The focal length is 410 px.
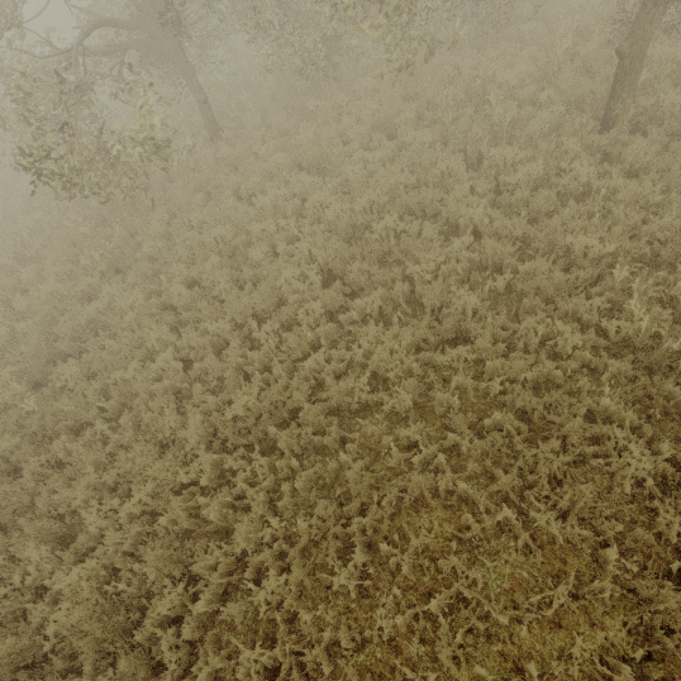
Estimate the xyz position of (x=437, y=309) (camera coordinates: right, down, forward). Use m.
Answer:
(1.56, -0.50, 6.54)

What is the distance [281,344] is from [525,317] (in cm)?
388

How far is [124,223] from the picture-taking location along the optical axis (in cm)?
1088

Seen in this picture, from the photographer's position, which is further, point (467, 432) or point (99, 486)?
point (99, 486)

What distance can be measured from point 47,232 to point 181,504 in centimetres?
967

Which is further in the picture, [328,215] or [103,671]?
[328,215]

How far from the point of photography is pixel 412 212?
323 inches

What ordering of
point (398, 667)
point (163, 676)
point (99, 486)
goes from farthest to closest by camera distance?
point (99, 486) > point (163, 676) > point (398, 667)

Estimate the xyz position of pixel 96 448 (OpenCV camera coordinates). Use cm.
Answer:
(-401, 179, 665)

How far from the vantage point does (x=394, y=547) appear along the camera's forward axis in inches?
194

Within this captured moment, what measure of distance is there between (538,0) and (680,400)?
11760 millimetres

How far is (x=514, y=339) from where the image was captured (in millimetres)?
6028

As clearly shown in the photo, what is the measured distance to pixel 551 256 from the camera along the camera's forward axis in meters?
6.31

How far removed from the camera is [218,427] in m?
6.39

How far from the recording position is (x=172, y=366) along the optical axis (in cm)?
724

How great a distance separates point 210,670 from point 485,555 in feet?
11.3

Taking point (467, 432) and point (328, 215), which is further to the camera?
point (328, 215)

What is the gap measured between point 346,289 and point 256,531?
422 cm

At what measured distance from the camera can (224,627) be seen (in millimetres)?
4952

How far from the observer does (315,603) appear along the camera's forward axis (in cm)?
482

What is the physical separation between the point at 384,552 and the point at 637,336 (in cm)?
445

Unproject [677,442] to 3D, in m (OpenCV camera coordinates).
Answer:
(3.94, 1.19, 4.69)

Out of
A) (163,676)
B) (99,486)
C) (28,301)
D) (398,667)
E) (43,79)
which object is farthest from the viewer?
(28,301)
